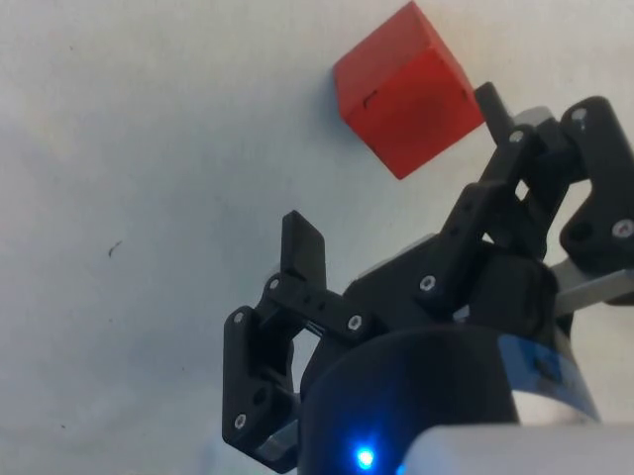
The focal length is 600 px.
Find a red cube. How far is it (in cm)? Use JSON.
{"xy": [405, 88], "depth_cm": 26.2}
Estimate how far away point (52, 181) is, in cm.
34.7
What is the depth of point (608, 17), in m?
0.30
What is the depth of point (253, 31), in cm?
29.3
